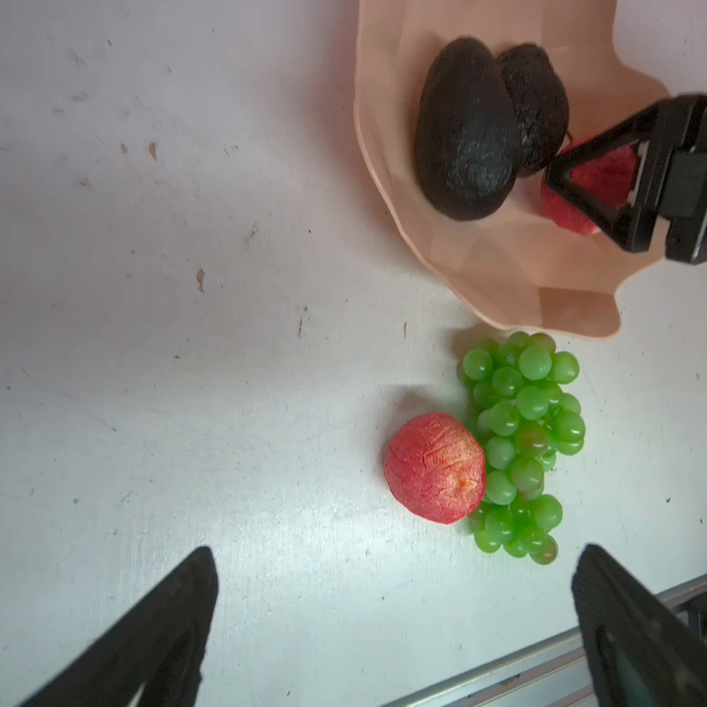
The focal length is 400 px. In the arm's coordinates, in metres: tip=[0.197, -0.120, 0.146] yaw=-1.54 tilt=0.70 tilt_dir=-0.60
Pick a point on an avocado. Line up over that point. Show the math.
Avocado: pixel (466, 141)
Spot straight below the gripper: (274, 465)
Error right in the image ~ 0.088 m
Error up in the image ~ 0.167 m
Image right, in the arm's axes = (cos(yaw), sin(yaw)) = (cos(-1.54), sin(-1.54)) = (0.031, -1.000)
Image up, in the arm's axes = (-sin(yaw), cos(yaw)) = (1.000, 0.031)
Move = error right * image right + error up * image up = 0.088 * (0.031, -1.000) + 0.167 * (1.000, 0.031) = (0.170, -0.083) m
Target = tip + move = (0.197, -0.120) + (0.170, -0.083) = (0.367, -0.203) m
Length of the move = sqrt(0.170**2 + (-0.083)**2) = 0.189 m
Lined up already (within 0.02 m)? 0.189 >= 0.02, so no
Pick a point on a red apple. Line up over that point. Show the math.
Red apple: pixel (434, 460)
Spot straight below the gripper: (274, 465)
Error right in the image ~ 0.074 m
Error up in the image ~ 0.004 m
Image right, in the arm's axes = (cos(yaw), sin(yaw)) = (cos(-1.54), sin(-1.54)) = (0.031, -1.000)
Image up, in the arm's axes = (-sin(yaw), cos(yaw)) = (1.000, 0.031)
Move = error right * image right + error up * image up = 0.074 * (0.031, -1.000) + 0.004 * (1.000, 0.031) = (0.006, -0.074) m
Target = tip + move = (0.197, -0.120) + (0.006, -0.074) = (0.203, -0.194) m
Length of the move = sqrt(0.006**2 + (-0.074)**2) = 0.074 m
Lined up already (within 0.02 m)? 0.074 >= 0.02, so no
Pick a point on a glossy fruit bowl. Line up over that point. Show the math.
Glossy fruit bowl: pixel (537, 276)
Spot straight below the gripper: (274, 465)
Error right in the image ~ 0.176 m
Error up in the image ~ 0.114 m
Image right, in the arm's axes = (cos(yaw), sin(yaw)) = (cos(-1.54), sin(-1.54)) = (0.031, -1.000)
Image up, in the arm's axes = (-sin(yaw), cos(yaw)) = (1.000, 0.031)
Move = error right * image right + error up * image up = 0.176 * (0.031, -1.000) + 0.114 * (1.000, 0.031) = (0.119, -0.172) m
Target = tip + move = (0.197, -0.120) + (0.119, -0.172) = (0.316, -0.292) m
Length of the move = sqrt(0.119**2 + (-0.172)**2) = 0.209 m
Lined up already (within 0.02 m)? 0.209 >= 0.02, so no
